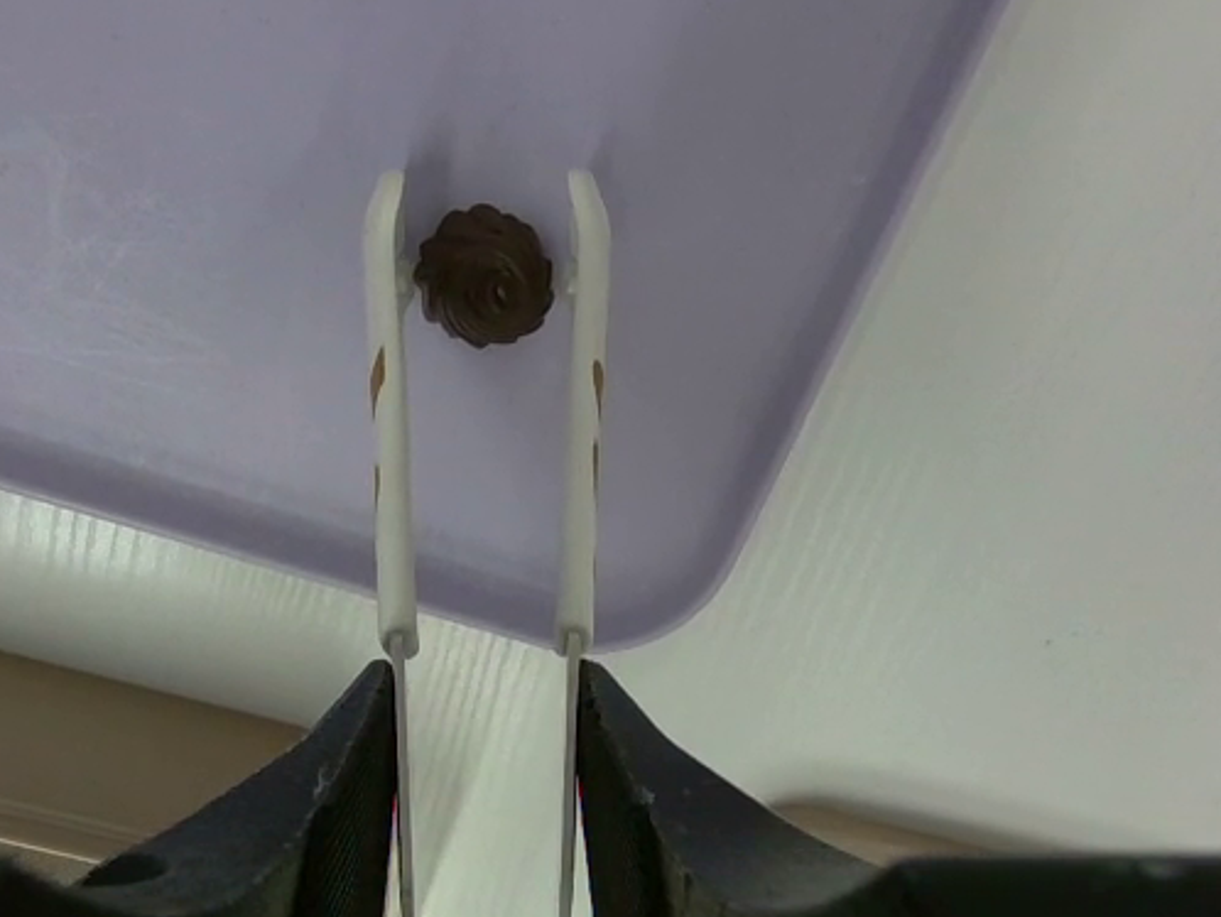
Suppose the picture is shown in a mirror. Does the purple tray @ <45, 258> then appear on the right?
yes

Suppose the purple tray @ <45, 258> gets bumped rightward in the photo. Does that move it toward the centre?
yes

